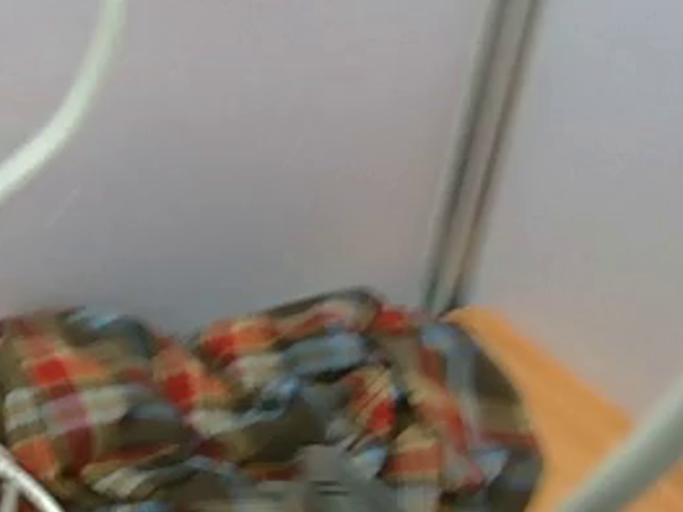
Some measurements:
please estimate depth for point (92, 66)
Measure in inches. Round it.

26

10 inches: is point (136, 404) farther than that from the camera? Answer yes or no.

yes

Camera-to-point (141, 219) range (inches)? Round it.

30

